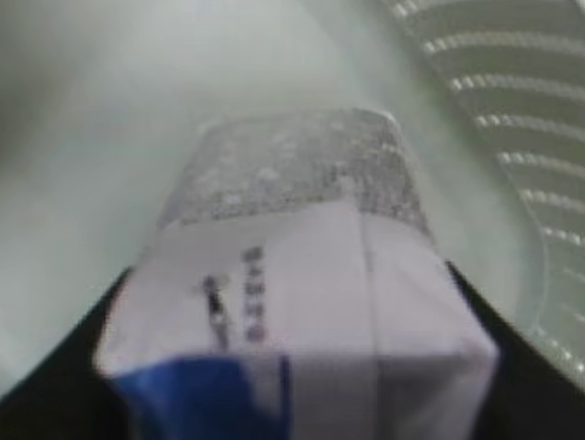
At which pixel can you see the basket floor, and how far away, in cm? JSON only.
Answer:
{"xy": [35, 135], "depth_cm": 25.9}

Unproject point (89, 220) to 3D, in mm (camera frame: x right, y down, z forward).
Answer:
(-64, 0, 267)

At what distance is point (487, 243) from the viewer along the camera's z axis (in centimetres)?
27.4

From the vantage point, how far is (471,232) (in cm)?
27.5

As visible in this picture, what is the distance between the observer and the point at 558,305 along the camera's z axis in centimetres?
26.5

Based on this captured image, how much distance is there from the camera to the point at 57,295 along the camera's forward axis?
270mm

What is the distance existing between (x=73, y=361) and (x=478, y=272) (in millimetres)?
201

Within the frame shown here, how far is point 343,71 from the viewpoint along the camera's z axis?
264 mm

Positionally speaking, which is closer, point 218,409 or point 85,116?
point 218,409

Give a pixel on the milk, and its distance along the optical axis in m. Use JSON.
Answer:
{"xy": [295, 361], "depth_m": 0.084}

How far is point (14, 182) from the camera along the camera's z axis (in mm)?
262

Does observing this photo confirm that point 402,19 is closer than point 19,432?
No

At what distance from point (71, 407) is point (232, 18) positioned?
190 mm

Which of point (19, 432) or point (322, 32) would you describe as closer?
point (19, 432)

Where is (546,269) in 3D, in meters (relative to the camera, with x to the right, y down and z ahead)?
(0.079, 0.015, 0.268)

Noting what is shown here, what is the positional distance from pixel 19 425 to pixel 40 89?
190 mm

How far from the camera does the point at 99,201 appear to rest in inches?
10.46

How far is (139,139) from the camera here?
0.262 meters

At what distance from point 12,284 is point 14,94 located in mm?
59
